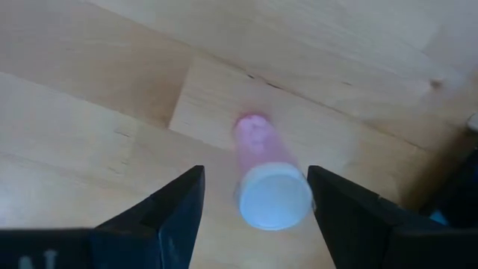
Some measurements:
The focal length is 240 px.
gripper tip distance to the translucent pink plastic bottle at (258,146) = 12 mm.
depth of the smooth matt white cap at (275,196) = 83 mm.
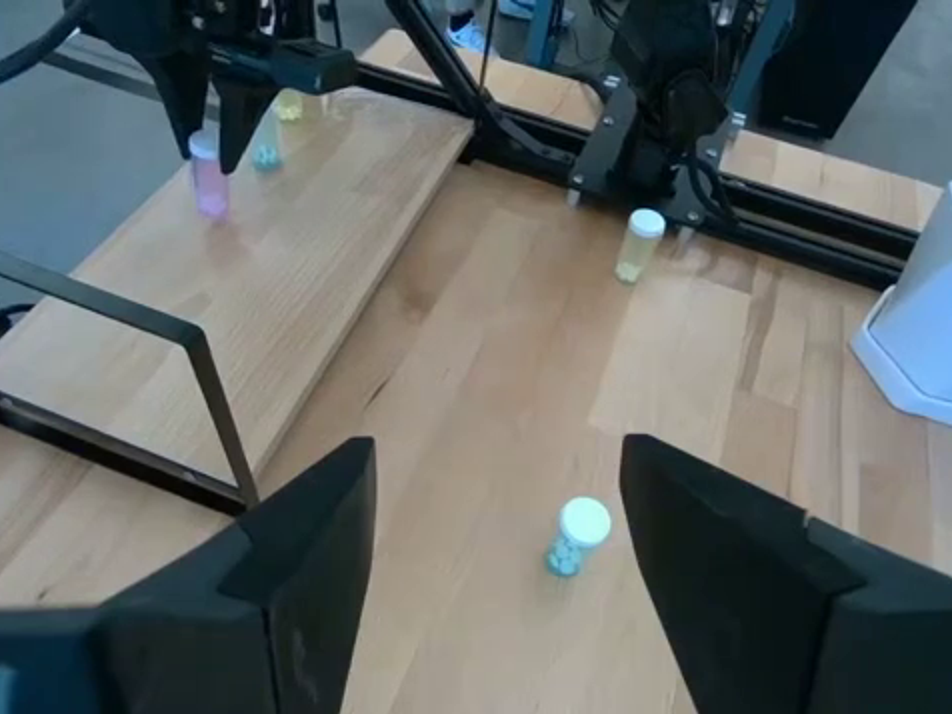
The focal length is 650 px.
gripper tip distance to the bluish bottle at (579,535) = 257 mm.
